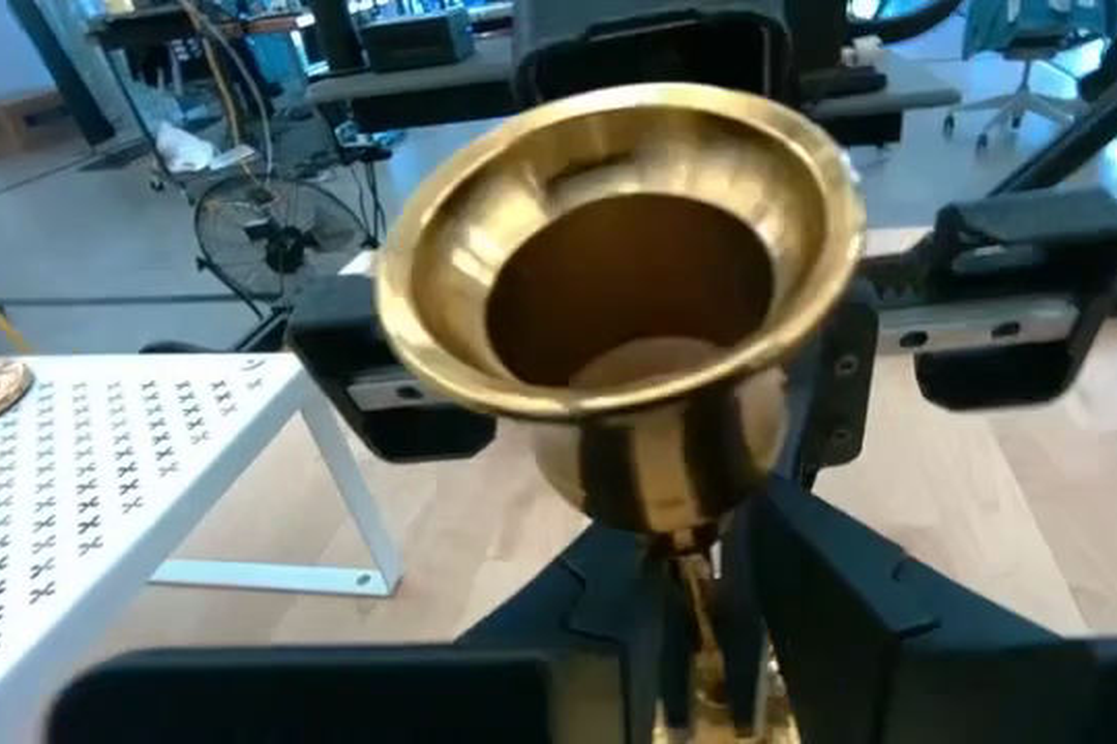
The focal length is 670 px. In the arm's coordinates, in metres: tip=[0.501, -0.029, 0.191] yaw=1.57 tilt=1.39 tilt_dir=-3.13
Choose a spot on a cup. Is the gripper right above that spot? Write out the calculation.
Cup: at (617, 290)
Where the gripper would land: (702, 495)
Gap right in the picture ≈ -0.010 m
Gap up in the picture ≈ -0.002 m
Picture right, in the arm's axes = (cos(yaw), sin(yaw)) = (cos(1.57), sin(1.57)) = (0.001, 1.000)
Picture up, in the arm's axes = (-sin(yaw), cos(yaw)) = (-1.000, 0.001)
Move = gap right · picture right + gap up · picture up = -0.010 · (0.001, 1.000) + (-0.002) · (-1.000, 0.001) = (0.002, -0.010) m
New position = tip + move = (0.501, -0.029) + (0.002, -0.010) = (0.503, -0.039) m
Length of the move = √(0.002² + (-0.010)²) = 0.010 m
Lined up (within 0.02 m)? 0.010 < 0.02, so yes
